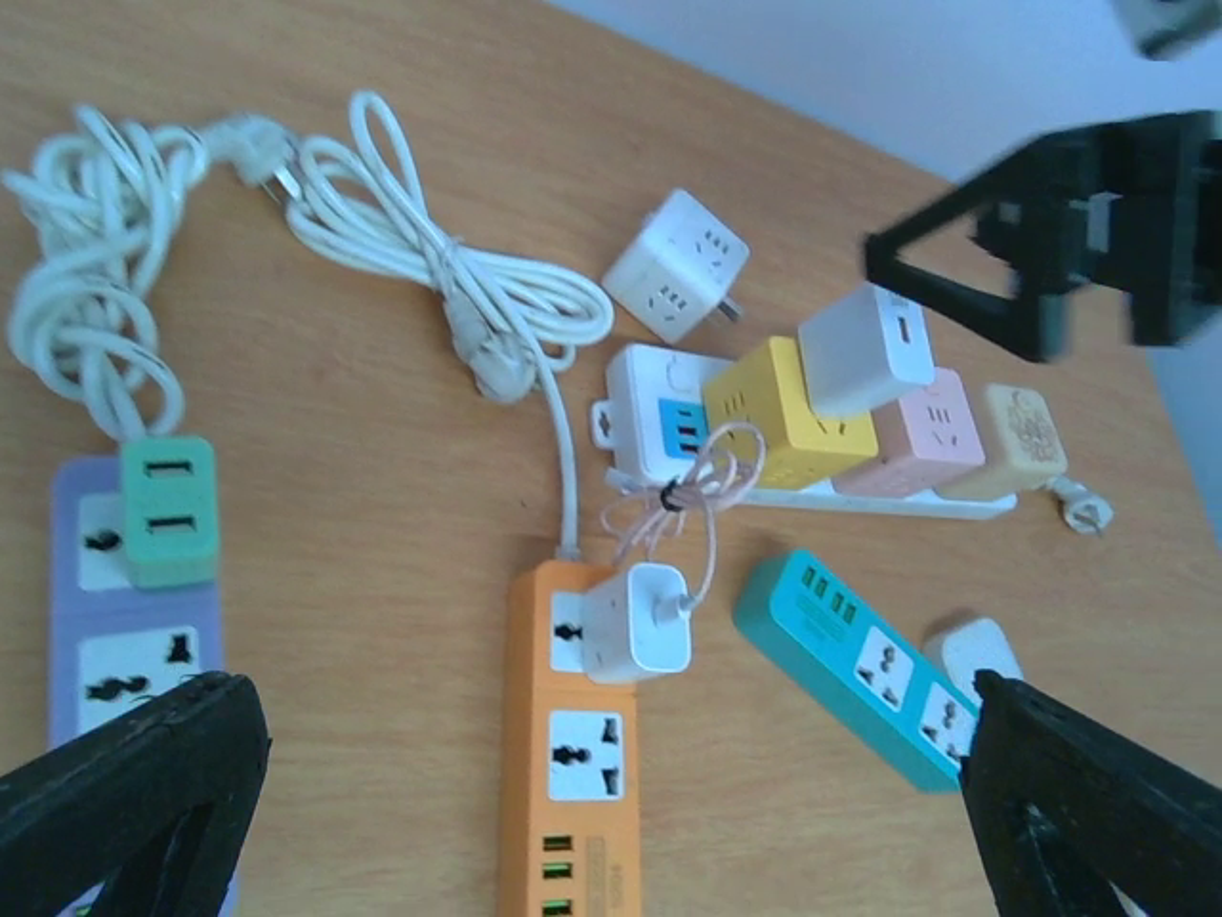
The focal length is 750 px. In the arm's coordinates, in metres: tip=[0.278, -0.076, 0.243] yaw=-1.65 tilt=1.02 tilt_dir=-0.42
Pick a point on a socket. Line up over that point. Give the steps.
Socket: at (804, 619)
Going straight down, the gripper lands at: (310, 788)
Gap right in the picture ~ 0.222 m
Gap up in the picture ~ 0.088 m
Picture right, in the arm's axes = (cos(yaw), sin(yaw)) = (cos(-1.65), sin(-1.65)) = (-0.079, -0.997)
Picture up, in the arm's axes = (-sin(yaw), cos(yaw)) = (0.997, -0.079)
Move = gap right * picture right + gap up * picture up = 0.222 * (-0.079, -0.997) + 0.088 * (0.997, -0.079) = (0.070, -0.228) m
Goal = tip + move = (0.278, -0.076) + (0.070, -0.228) = (0.348, -0.304) m
Length of the move = sqrt(0.070**2 + (-0.228)**2) = 0.239 m
Lined up before moving (within 0.02 m)? 0.239 >= 0.02, so no
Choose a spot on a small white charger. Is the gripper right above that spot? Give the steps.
Small white charger: at (638, 612)
Going straight down, the gripper lands at: (310, 788)
Gap right in the picture ~ 0.099 m
Gap up in the picture ~ 0.065 m
Picture right, in the arm's axes = (cos(yaw), sin(yaw)) = (cos(-1.65), sin(-1.65)) = (-0.079, -0.997)
Picture up, in the arm's axes = (-sin(yaw), cos(yaw)) = (0.997, -0.079)
Move = gap right * picture right + gap up * picture up = 0.099 * (-0.079, -0.997) + 0.065 * (0.997, -0.079) = (0.057, -0.104) m
Goal = tip + move = (0.278, -0.076) + (0.057, -0.104) = (0.335, -0.180) m
Length of the move = sqrt(0.057**2 + (-0.104)**2) = 0.119 m
Lined up (within 0.02 m)? 0.119 >= 0.02, so no
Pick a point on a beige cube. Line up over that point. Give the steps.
Beige cube: at (1024, 453)
Going straight down, the gripper lands at: (310, 788)
Gap right in the picture ~ 0.346 m
Gap up in the picture ~ 0.188 m
Picture right, in the arm's axes = (cos(yaw), sin(yaw)) = (cos(-1.65), sin(-1.65)) = (-0.079, -0.997)
Picture up, in the arm's axes = (-sin(yaw), cos(yaw)) = (0.997, -0.079)
Move = gap right * picture right + gap up * picture up = 0.346 * (-0.079, -0.997) + 0.188 * (0.997, -0.079) = (0.160, -0.360) m
Goal = tip + move = (0.278, -0.076) + (0.160, -0.360) = (0.438, -0.436) m
Length of the move = sqrt(0.160**2 + (-0.360)**2) = 0.394 m
Lined up before moving (within 0.02 m)? 0.394 >= 0.02, so no
